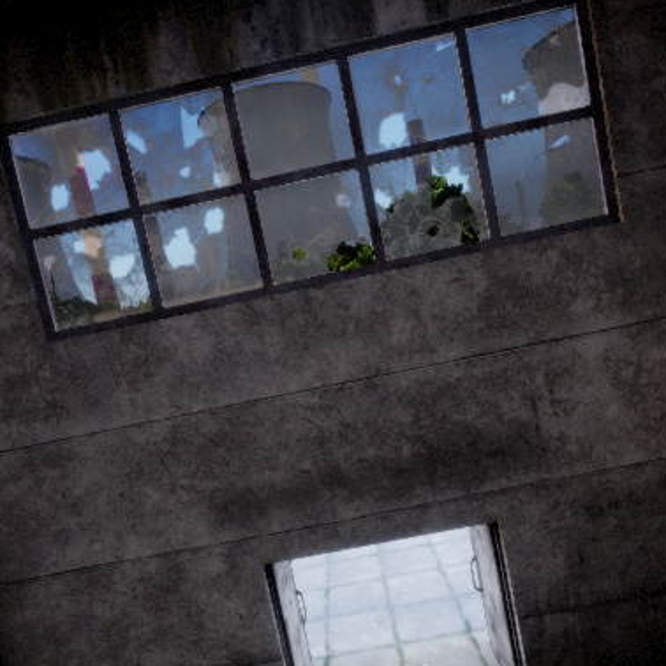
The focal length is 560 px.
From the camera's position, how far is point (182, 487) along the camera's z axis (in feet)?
17.9

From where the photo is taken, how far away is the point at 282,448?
17.9 feet

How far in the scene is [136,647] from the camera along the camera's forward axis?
216 inches

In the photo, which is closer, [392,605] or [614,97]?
[614,97]

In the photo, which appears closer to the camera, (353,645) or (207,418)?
(207,418)

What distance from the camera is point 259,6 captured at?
17.6 ft

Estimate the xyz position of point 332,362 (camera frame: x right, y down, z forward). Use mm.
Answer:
(-22, 298, 5431)

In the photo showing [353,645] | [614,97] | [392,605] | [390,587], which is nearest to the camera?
[614,97]

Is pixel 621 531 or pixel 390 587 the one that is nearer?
pixel 621 531

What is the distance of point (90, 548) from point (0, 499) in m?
1.03

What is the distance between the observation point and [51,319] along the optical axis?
215 inches

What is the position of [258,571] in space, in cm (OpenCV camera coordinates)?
(-76, 241, 547)

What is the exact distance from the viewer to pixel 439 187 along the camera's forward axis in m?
34.5

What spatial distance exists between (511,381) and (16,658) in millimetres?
5759

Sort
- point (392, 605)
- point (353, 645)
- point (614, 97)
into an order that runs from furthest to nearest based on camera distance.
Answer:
1. point (392, 605)
2. point (353, 645)
3. point (614, 97)

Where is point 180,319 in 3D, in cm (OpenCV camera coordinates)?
(-148, -11, 540)

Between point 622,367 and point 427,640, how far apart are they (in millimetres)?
4623

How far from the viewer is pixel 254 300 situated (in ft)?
17.7

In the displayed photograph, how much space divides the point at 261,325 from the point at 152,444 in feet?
5.28

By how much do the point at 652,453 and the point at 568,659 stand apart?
2.23 metres

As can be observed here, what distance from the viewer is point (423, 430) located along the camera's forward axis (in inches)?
215

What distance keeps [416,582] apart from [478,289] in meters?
5.90

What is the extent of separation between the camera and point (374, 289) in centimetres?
542
